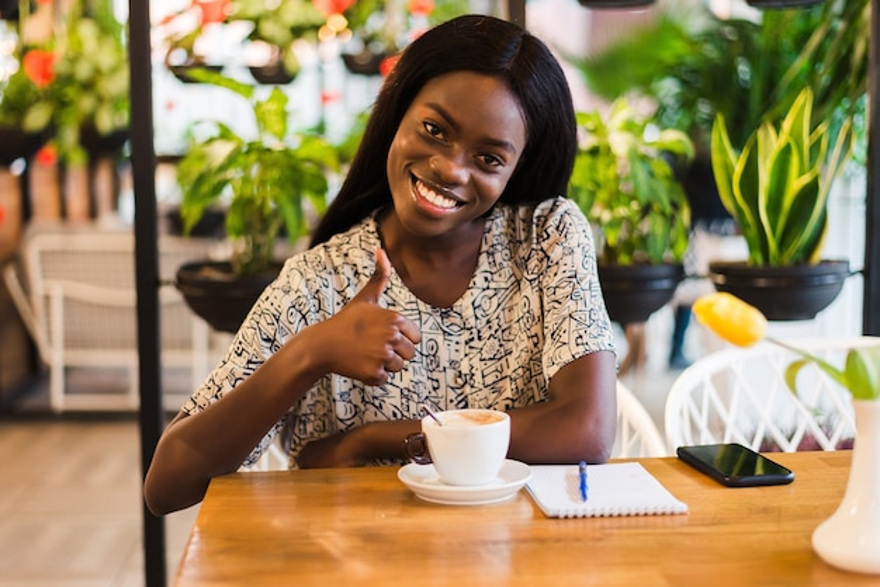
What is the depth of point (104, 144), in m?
4.953
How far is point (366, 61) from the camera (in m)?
4.090
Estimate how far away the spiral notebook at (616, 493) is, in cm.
119.0
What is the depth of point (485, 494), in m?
1.173
